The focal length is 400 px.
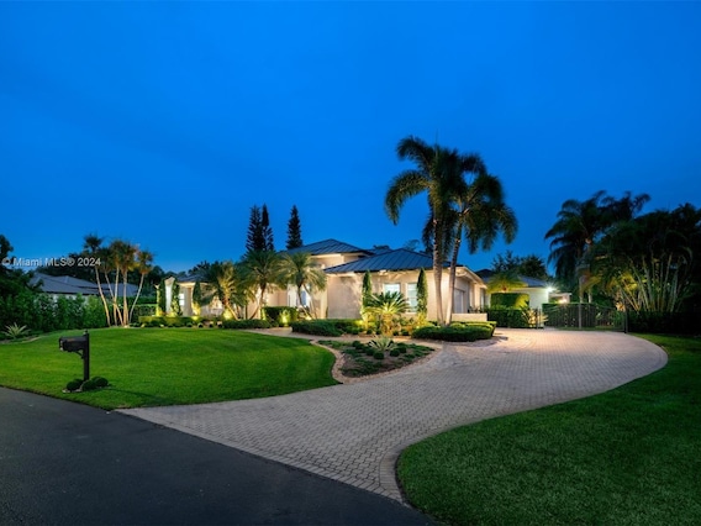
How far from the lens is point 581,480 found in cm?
437

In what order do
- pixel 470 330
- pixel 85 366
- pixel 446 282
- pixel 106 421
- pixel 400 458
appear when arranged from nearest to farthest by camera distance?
pixel 400 458 → pixel 106 421 → pixel 85 366 → pixel 470 330 → pixel 446 282

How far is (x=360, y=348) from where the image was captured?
563 inches

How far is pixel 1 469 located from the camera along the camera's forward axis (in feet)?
14.7

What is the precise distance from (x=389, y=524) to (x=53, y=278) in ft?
183

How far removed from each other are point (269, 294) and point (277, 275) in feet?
16.5

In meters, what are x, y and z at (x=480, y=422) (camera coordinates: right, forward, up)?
(2.11, 6.61, -2.59)

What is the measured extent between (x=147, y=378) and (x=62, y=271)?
65316mm

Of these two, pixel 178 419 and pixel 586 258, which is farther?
pixel 586 258

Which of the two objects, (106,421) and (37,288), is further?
(37,288)

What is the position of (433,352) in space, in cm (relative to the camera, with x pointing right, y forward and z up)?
(301, 1475, -326)

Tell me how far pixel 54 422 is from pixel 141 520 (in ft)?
14.0

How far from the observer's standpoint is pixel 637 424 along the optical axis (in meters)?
6.43

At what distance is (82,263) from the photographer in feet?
91.4

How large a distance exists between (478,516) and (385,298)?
17.0 meters

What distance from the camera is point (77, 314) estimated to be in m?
27.0

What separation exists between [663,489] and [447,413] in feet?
11.9

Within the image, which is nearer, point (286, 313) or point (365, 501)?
point (365, 501)

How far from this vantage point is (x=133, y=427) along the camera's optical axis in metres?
6.22

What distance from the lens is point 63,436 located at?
5.74m

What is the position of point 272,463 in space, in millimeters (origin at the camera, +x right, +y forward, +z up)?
(-955, 4870, -2438)

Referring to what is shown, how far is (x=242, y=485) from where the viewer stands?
4.18 meters

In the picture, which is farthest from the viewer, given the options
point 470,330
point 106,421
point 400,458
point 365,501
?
point 470,330
